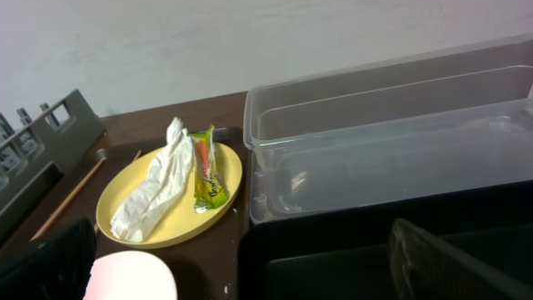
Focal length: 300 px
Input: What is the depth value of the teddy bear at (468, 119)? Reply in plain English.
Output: I don't see any teddy bear in this image.
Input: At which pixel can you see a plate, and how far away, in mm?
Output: (176, 224), 333 mm
